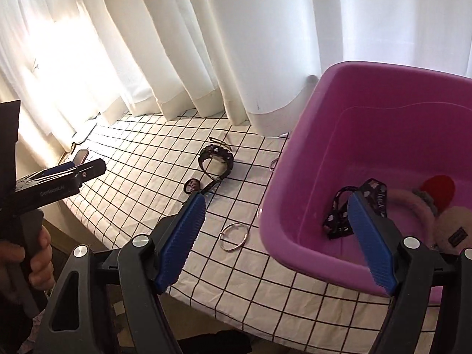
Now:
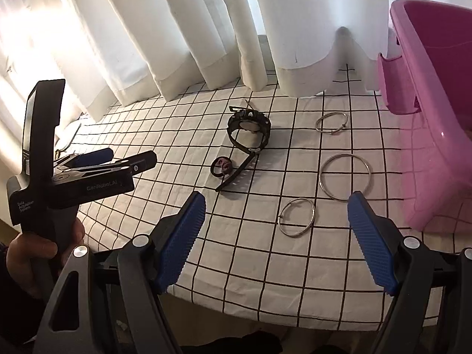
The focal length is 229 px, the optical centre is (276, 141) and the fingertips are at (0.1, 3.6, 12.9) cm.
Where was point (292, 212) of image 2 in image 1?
[231, 232]
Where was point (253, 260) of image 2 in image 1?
[195, 261]
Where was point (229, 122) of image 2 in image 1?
[201, 153]
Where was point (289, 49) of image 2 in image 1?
[251, 98]
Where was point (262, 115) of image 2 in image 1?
[226, 151]
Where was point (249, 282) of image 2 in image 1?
[191, 277]
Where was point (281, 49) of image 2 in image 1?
[245, 97]
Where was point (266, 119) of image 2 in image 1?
[228, 154]
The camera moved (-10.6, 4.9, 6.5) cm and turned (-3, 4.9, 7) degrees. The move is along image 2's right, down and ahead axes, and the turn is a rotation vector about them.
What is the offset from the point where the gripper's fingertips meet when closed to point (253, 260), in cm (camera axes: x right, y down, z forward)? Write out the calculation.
In image 1: (195, 261)
Lens distortion: too large to triangulate
Depth ~ 25.3 cm
Right of the camera ~ -2.9 cm
Down from the camera ~ 14.8 cm
From the fingertips = (right, down, depth) - fingertips = (-2.9, 14.8, 25.3) - (0.1, 3.6, 12.9) = (-3.0, 11.2, 12.4) cm
If I closed now, would that point be between the fingertips? no
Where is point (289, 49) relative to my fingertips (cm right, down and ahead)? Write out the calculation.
In image 1: (251, 98)
Lens distortion: small
Corrected for the turn = (251, 98) rotated by (3, -4.9, -7) degrees = (225, 89)
Disparity in x = 225 - 289 = -64 px
Pixels from centre = 225 - 276 = -51 px
Depth = (focal length * move right - pixels from centre * move ahead) / disparity = (229 * (-10.6) - (-51) * 6.5) / (-64) = (-2427.4 - (-331.5)) / (-64) = -2095.9 / (-64) = 32.7 cm
Right of the camera ~ 2.0 cm
Down from the camera ~ -14.0 cm
From the fingertips = (right, down, depth) - fingertips = (2.0, -14.0, 32.7) - (0.1, 3.6, 12.9) = (1.9, -17.6, 19.8) cm
If I closed now, would that point be between the fingertips? no
